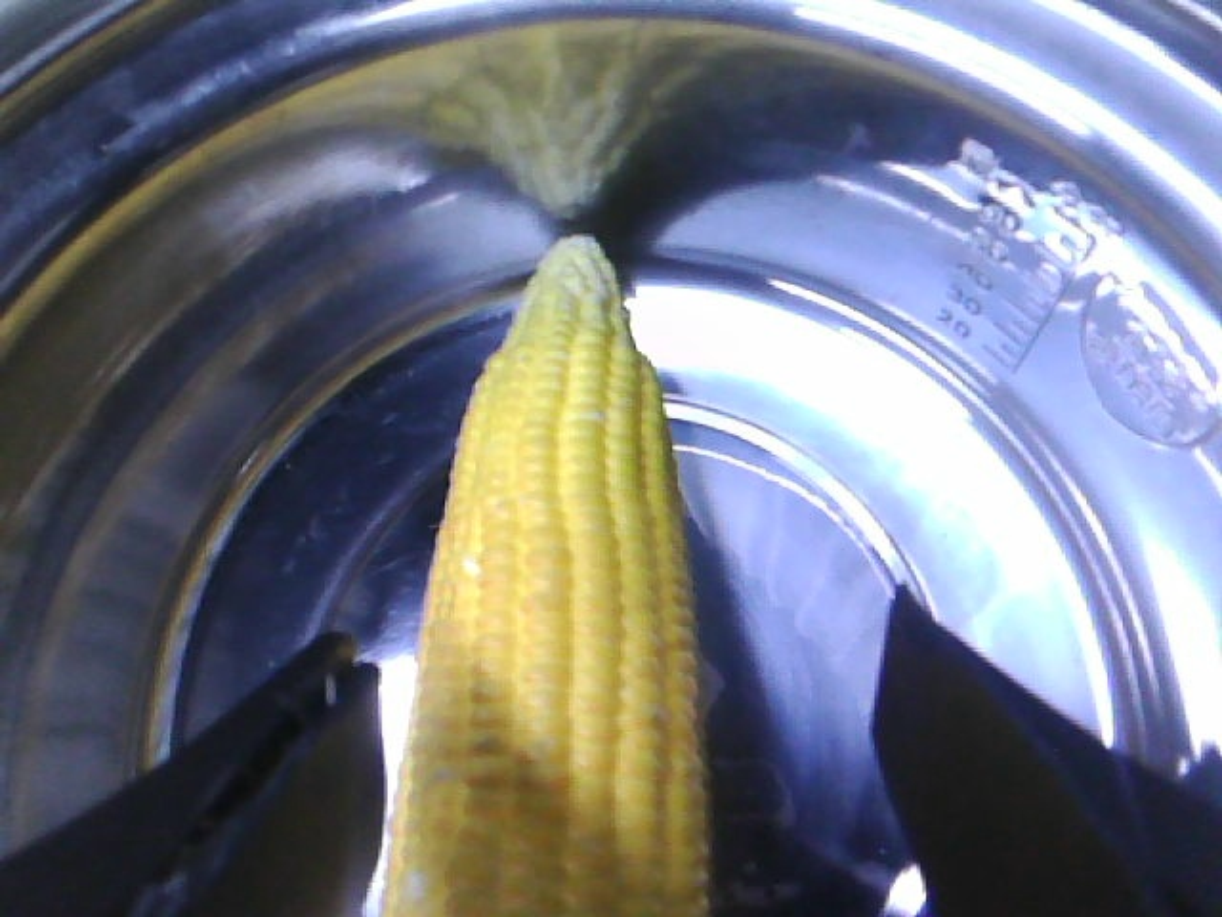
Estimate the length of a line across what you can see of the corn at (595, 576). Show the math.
Real size ≈ 3.9 cm
Opposite edges: (430, 576), (688, 576)
Size in the image = 688 − 430 = 258 px
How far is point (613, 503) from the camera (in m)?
0.14
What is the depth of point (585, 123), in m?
0.17
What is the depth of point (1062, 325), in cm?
15.4
